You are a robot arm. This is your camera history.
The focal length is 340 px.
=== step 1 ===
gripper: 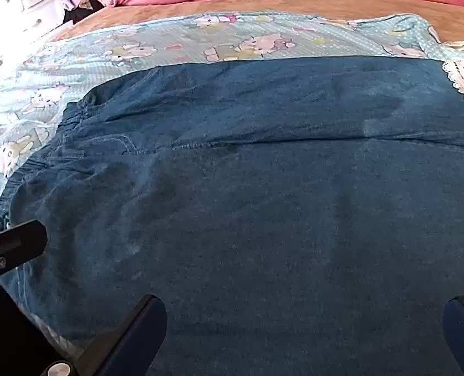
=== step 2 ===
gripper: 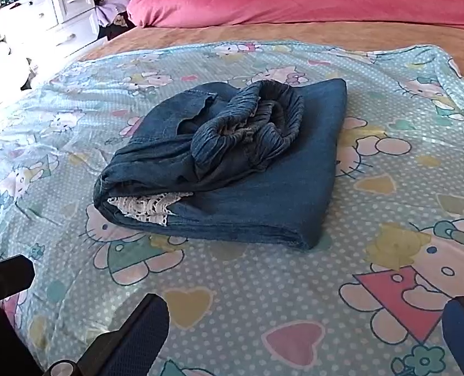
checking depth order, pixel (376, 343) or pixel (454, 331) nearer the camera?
Pixel (454, 331).
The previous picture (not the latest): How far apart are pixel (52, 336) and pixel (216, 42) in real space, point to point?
456 mm.
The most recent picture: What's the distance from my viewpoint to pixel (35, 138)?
525 mm.
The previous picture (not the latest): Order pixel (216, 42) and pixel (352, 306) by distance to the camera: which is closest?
Pixel (352, 306).
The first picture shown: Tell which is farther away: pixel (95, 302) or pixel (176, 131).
Pixel (176, 131).
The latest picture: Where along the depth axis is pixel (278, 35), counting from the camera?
646 mm.
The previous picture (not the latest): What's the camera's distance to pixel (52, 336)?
217 mm.
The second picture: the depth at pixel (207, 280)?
220 mm.
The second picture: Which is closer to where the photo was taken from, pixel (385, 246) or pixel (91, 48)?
Pixel (385, 246).
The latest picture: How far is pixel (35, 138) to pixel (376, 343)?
591 mm.
